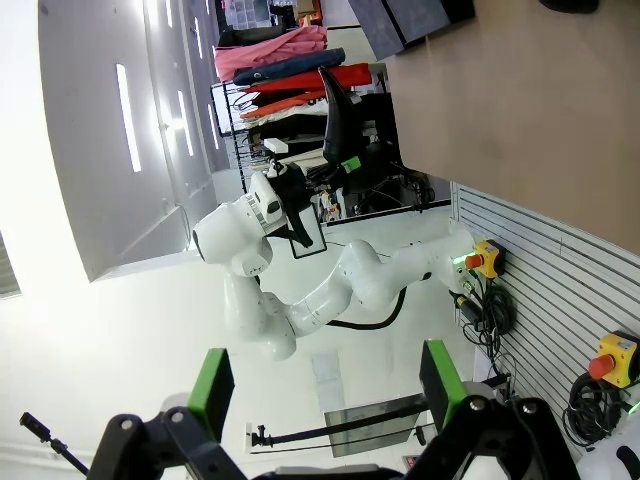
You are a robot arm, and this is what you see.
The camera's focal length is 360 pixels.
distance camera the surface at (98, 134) Estimated at 224.9 cm.
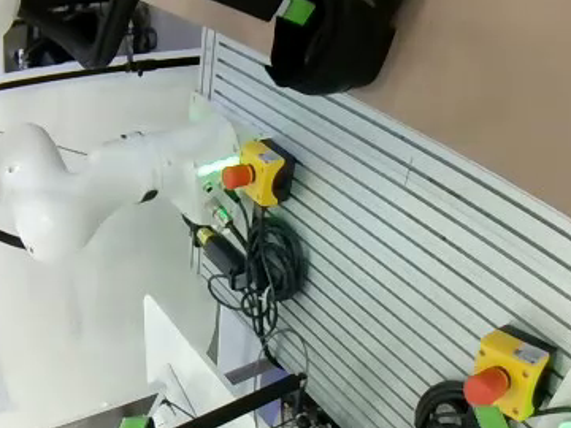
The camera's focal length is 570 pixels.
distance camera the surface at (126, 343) Estimated at 231.3 cm.
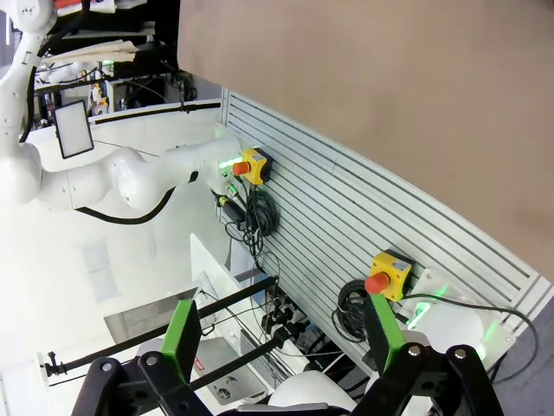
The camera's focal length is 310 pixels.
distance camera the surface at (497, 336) Estimated at 45.4 cm.
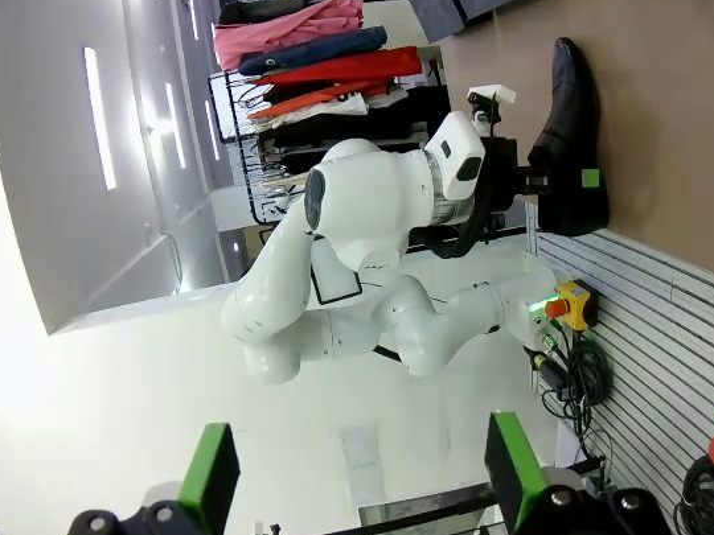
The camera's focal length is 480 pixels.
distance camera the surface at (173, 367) Estimated at 176.1 cm.
